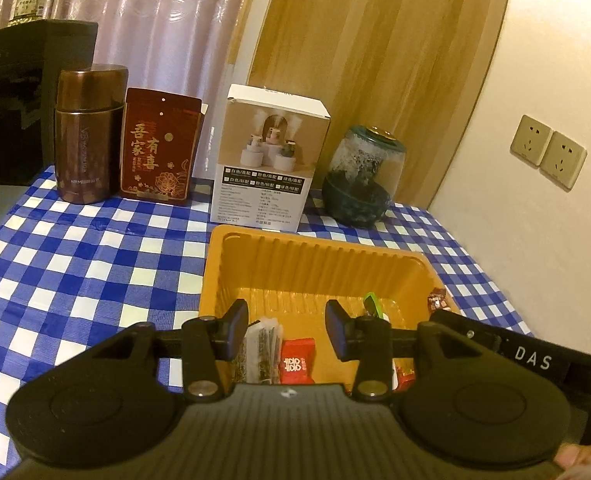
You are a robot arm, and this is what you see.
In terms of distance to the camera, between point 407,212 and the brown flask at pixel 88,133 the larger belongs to point 407,212.
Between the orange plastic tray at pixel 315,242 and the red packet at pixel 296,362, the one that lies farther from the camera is the orange plastic tray.
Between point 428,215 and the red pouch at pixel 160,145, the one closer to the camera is the red pouch at pixel 160,145.
